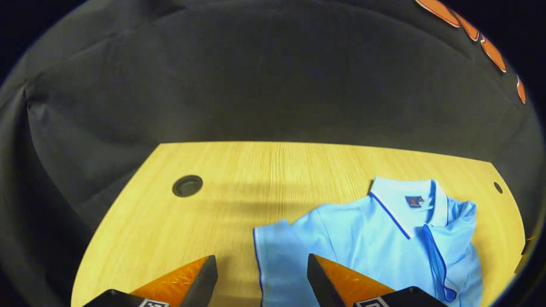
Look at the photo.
* **more remote of pixel (411,168) and pixel (330,222):** Pixel (411,168).
* **pixel (113,148) depth (from camera):** 314 millimetres.
* **pixel (268,200) distance from viewpoint:** 266 millimetres.
* **pixel (260,116) observed depth:** 337 millimetres.
* **measured distance pixel (330,222) to pixel (230,249):** 136 millimetres.
* **point-to-point distance pixel (268,200)–pixel (411,168):** 296 millimetres.
* **measured depth of pixel (230,249):** 203 millimetres.
